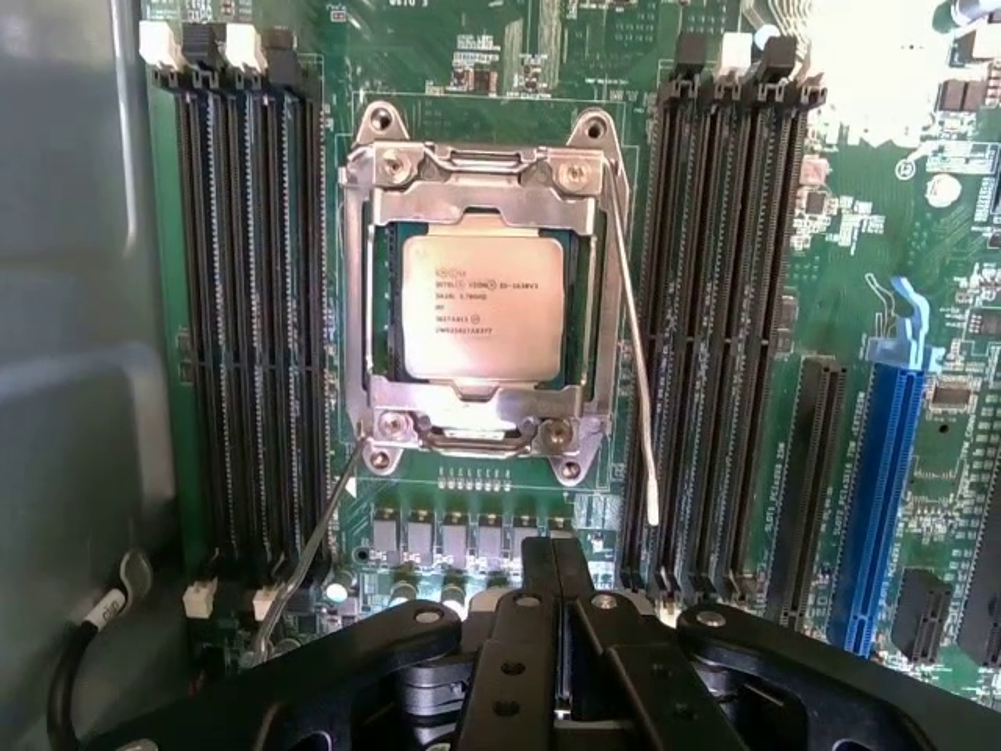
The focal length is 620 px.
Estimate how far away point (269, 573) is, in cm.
18.3
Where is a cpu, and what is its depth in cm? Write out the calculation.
Position in the image: (484, 305)
Opposite edges: (402, 309), (563, 309)
Size in the image = 563 - 402 = 161 px
Real size ≈ 4.2 cm
Distance from the camera = focal length × real size / size in the image = 620 × 4.2 / 161 = 16.2 cm
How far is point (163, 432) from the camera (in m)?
0.182
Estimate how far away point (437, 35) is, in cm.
15.6
